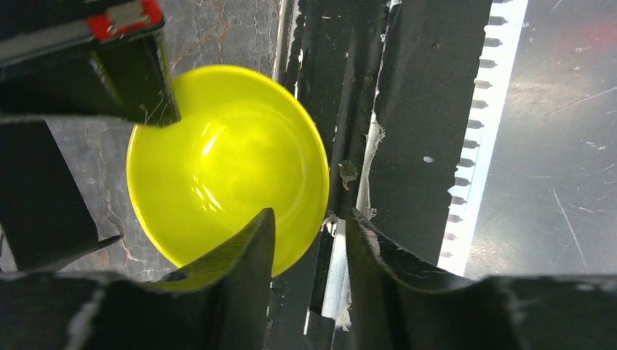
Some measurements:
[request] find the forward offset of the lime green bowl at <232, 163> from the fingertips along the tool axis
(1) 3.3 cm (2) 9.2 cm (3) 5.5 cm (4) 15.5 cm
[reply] 3
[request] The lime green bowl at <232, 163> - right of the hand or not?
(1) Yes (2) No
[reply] 2
